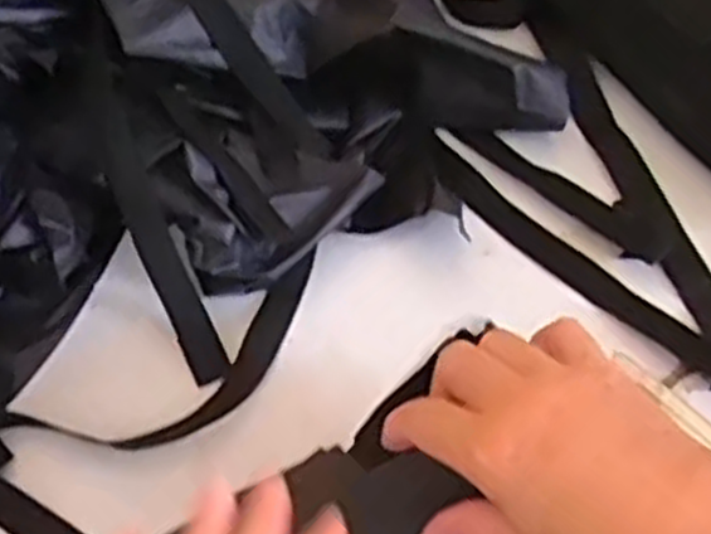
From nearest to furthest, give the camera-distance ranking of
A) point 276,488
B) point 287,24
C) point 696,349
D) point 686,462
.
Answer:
point 686,462
point 276,488
point 696,349
point 287,24

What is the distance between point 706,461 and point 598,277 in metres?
0.215

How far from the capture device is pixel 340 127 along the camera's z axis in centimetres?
59.8

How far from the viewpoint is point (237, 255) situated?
0.540m

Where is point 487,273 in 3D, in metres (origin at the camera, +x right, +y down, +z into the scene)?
(0.077, 0.004, 0.571)

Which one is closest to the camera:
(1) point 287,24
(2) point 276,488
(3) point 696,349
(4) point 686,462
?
(4) point 686,462

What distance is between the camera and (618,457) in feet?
1.143

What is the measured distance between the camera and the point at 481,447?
14.38 inches

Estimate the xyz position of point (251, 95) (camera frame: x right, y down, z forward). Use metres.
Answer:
(-0.060, -0.100, 0.580)

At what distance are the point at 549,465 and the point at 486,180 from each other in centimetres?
27.4

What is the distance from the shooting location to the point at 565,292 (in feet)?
1.820

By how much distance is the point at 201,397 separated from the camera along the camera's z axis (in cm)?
53.2

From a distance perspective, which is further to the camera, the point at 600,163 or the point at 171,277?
the point at 600,163

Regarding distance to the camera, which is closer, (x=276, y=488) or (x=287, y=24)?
(x=276, y=488)

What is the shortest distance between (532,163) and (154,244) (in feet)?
0.765

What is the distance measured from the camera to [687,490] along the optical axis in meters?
0.338

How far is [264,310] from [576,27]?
0.275 meters

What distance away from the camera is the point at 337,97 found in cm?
63.7

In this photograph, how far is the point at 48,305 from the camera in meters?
0.576

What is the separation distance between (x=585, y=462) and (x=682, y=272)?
23.9 centimetres

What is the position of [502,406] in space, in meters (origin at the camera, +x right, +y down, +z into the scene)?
(0.056, 0.053, 0.378)

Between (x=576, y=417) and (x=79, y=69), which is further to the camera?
(x=79, y=69)
